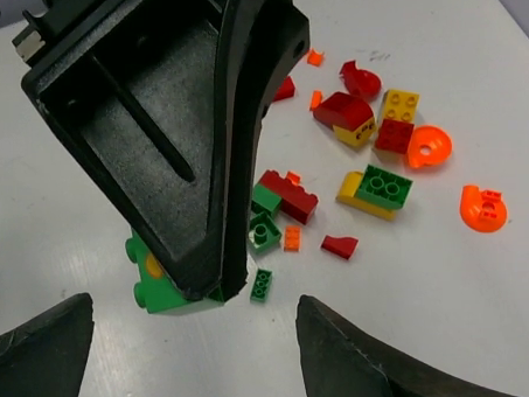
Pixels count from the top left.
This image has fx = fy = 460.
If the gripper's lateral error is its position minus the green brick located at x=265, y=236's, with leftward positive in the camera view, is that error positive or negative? Positive
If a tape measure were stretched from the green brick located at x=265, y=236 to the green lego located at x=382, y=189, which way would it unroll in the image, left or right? Right
